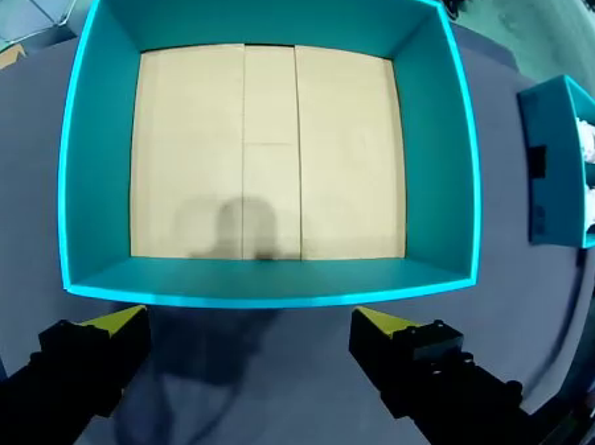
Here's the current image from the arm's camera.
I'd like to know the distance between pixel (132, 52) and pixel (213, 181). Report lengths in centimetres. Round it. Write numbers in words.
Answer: Twenty-one centimetres.
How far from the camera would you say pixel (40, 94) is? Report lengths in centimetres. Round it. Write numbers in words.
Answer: Twenty-seven centimetres.
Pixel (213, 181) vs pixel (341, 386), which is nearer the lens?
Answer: Pixel (213, 181).
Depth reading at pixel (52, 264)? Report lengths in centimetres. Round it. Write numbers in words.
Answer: Twenty-nine centimetres.
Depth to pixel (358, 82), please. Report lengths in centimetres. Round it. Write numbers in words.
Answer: Thirty-three centimetres.
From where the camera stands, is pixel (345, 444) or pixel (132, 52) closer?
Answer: Pixel (132, 52).
